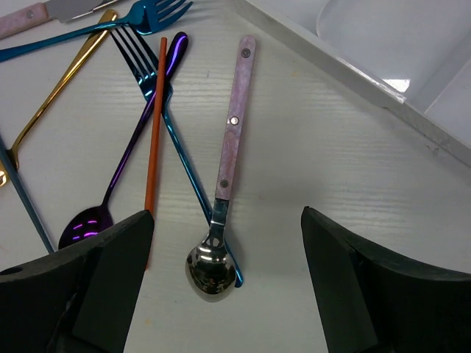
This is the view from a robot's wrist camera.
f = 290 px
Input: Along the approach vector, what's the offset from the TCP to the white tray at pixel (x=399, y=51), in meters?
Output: Roughly 0.101 meters.
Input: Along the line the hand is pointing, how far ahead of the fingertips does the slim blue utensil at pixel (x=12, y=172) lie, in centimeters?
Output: Estimated 8.8 centimeters.
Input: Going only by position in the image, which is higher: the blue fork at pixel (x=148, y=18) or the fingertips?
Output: In the image, the blue fork at pixel (x=148, y=18) appears higher than the fingertips.
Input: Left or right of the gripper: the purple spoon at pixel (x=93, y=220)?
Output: For the purple spoon at pixel (x=93, y=220), it's left.
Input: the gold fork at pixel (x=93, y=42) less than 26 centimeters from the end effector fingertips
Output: Yes
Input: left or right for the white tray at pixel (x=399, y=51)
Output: Going by the photo, right.
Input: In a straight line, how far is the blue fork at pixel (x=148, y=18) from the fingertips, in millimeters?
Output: That's about 160 millimeters.
